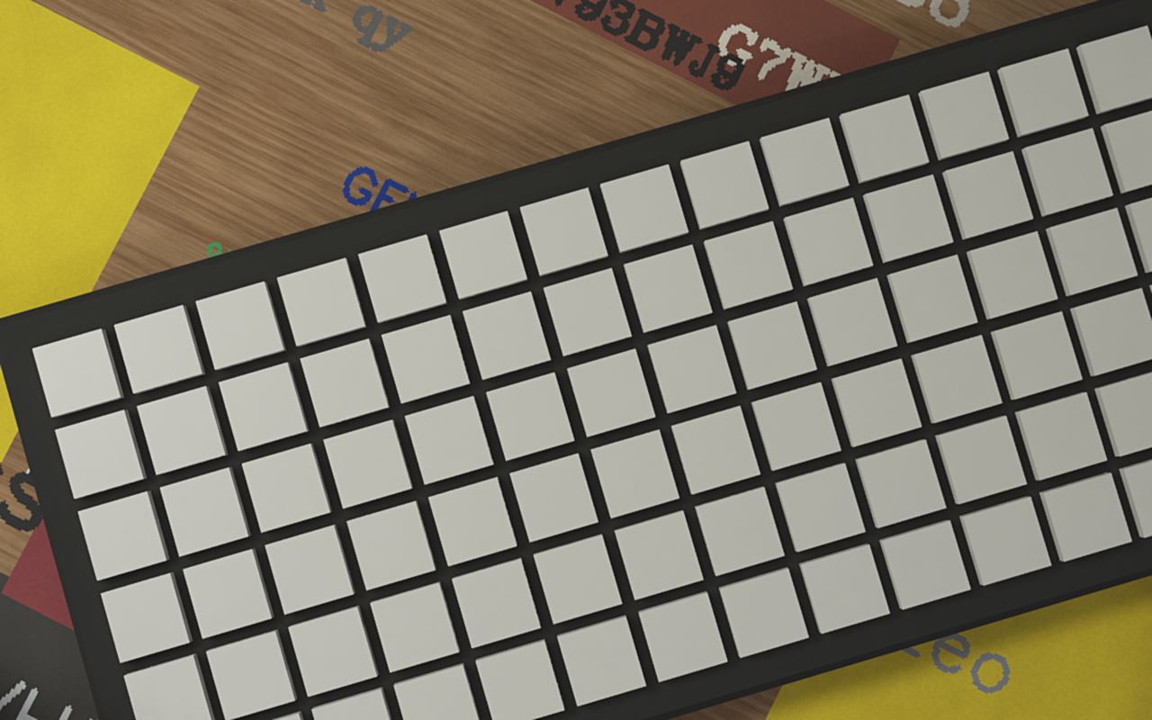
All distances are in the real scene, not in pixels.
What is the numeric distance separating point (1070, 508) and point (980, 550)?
0.02 meters

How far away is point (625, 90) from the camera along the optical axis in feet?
1.24

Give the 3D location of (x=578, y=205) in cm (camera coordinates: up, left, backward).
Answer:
(3.5, -0.1, -36.0)

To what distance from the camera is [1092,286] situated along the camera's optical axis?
36.1cm

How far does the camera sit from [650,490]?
0.36m

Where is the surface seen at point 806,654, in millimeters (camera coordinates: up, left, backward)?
(-67, -52, -360)

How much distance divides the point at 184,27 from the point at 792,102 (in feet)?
0.47

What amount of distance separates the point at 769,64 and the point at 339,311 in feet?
0.39

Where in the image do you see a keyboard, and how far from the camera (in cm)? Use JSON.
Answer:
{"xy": [628, 408], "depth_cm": 35.9}

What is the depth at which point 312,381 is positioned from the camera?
0.36m

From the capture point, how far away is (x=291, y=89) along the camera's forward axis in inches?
14.88

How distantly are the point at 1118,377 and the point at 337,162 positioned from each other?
7.38 inches

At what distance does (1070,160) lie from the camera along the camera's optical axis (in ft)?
1.19

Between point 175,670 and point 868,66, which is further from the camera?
point 868,66

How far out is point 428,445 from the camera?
1.174 ft

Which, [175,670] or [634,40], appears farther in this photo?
[634,40]

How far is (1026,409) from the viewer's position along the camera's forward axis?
0.36m
